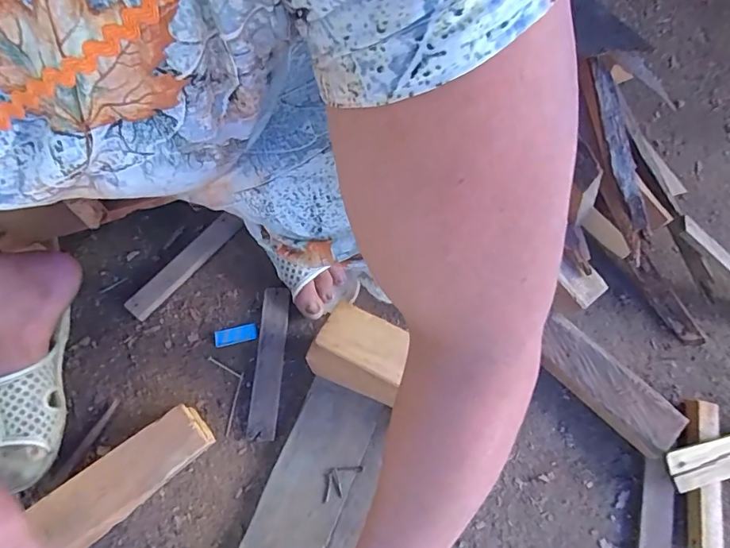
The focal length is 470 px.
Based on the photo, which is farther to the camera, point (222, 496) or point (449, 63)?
point (222, 496)

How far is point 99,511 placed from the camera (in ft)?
1.43

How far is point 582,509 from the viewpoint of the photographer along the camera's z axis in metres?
0.48

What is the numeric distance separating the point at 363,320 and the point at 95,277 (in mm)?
359

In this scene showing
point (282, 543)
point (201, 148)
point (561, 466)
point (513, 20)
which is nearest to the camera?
point (513, 20)

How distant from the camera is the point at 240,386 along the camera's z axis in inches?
20.73

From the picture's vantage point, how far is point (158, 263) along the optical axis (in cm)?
57.9

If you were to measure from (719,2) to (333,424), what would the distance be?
986mm

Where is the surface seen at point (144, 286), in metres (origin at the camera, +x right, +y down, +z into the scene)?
(-0.263, 0.015, 0.559)

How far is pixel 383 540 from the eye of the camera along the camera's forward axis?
275mm

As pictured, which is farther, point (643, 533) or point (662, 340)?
point (662, 340)

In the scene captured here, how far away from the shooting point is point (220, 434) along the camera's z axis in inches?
20.04

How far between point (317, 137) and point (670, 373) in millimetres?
515

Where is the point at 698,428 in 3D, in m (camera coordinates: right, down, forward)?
(0.355, 0.164, 0.498)

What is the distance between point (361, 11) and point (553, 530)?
51.9 cm

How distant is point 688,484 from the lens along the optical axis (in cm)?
46.7

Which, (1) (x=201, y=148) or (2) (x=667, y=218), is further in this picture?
(2) (x=667, y=218)

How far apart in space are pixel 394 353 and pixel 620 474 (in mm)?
285

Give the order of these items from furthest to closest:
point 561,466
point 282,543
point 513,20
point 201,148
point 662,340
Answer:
point 662,340 > point 561,466 > point 282,543 > point 201,148 > point 513,20

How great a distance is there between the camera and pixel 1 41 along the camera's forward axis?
6.33 inches

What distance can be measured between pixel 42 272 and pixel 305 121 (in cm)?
39.3

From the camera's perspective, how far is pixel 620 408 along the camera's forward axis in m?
0.49

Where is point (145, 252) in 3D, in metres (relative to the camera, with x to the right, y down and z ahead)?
(-0.275, -0.027, 0.587)
